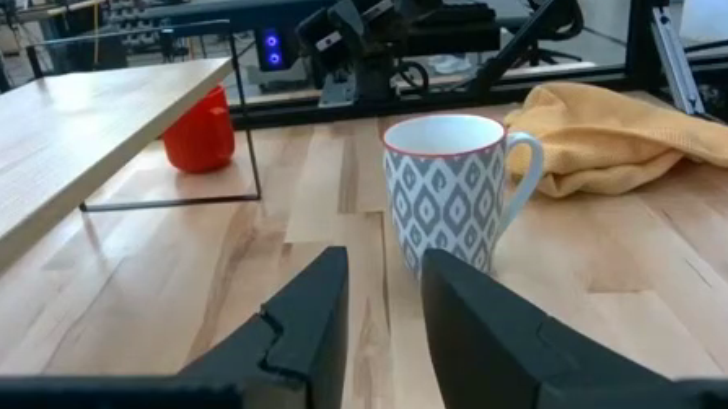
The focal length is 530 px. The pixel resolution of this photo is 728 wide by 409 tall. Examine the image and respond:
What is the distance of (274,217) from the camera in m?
0.48

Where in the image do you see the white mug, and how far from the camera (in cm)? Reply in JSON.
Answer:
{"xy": [448, 197], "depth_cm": 32.3}

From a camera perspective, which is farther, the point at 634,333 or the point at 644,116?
the point at 644,116

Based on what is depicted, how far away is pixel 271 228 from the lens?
464mm

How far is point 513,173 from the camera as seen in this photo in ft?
1.66

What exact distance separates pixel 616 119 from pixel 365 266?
1.083 ft

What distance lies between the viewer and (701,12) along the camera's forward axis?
3047mm

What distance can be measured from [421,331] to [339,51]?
34.6 cm

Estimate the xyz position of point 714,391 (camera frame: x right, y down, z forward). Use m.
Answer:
(0.023, 0.012, 0.036)

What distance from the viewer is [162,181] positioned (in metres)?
0.57

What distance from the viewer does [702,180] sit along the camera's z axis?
46.9cm

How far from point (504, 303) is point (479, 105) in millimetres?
691

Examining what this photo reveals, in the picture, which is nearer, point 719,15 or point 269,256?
point 269,256

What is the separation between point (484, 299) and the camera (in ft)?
0.27

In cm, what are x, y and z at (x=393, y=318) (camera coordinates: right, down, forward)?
(1.8, 7.4, 34.7)

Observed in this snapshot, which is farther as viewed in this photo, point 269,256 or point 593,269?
point 269,256

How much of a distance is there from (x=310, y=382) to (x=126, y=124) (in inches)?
11.11

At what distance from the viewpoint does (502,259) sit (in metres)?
0.39
